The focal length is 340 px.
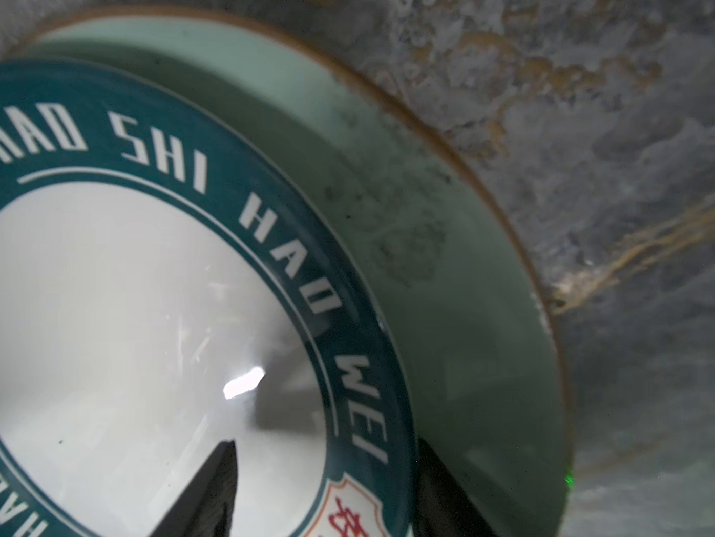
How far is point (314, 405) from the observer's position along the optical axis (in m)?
0.098

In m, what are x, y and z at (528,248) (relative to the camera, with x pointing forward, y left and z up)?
(0.087, -0.040, 0.005)

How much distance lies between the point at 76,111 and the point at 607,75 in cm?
11.7

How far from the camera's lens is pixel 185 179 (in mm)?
79

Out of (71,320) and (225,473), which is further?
(71,320)

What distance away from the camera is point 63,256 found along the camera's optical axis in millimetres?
94

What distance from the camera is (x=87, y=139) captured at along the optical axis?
0.077 meters

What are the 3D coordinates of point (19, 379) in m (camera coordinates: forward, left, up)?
(0.114, 0.123, -0.038)

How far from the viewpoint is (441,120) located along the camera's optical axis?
0.083 m

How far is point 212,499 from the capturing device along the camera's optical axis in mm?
71

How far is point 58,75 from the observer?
0.071 m

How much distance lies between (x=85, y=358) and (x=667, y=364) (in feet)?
0.533

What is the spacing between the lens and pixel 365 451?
3.68 inches

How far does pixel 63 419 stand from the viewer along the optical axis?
11.6 centimetres

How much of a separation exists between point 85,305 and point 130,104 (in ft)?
0.204

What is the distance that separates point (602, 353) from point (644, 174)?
0.040 m

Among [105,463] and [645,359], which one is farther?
[105,463]

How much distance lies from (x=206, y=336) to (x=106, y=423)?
0.057 m

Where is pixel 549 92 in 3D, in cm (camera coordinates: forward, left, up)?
(7.8, -4.0, 3.5)

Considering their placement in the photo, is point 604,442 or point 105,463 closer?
point 604,442

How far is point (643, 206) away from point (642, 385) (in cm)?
4.1
